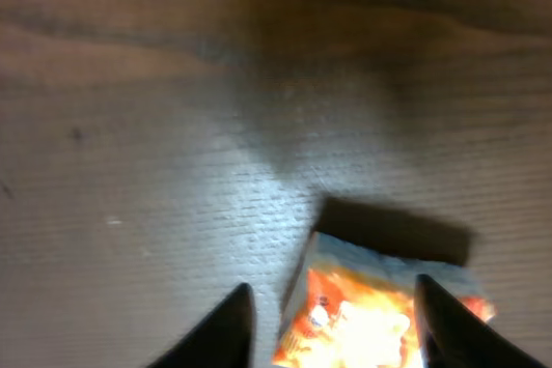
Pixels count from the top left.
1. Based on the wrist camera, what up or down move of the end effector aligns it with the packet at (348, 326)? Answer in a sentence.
Looking through the wrist camera, the vertical separation between the gripper's forward line and the packet at (348, 326) is 0.026 m down.
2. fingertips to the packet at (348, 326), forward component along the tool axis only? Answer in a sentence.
Looking down the gripper's axis, the fingertips are behind the packet at (348, 326) by 0.018 m.
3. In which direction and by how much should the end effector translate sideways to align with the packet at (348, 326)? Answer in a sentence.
The side-to-side move that centers the gripper on the packet at (348, 326) is 0.008 m to the right.
